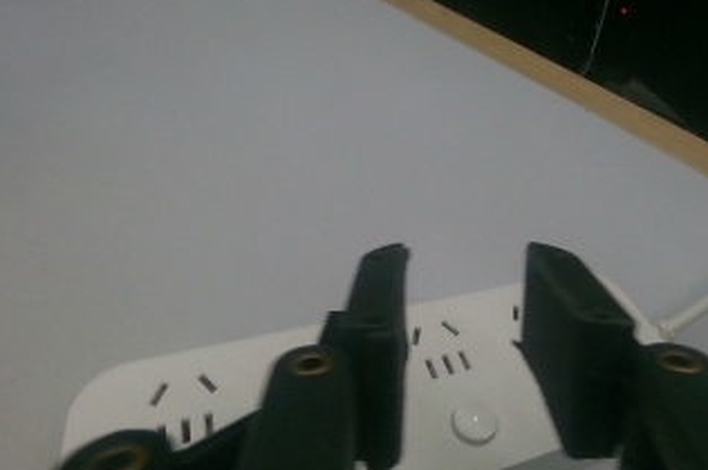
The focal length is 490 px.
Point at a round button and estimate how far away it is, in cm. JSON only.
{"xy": [471, 417], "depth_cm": 15.2}
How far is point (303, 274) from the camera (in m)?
0.23
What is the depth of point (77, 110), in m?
0.29
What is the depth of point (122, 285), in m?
0.21
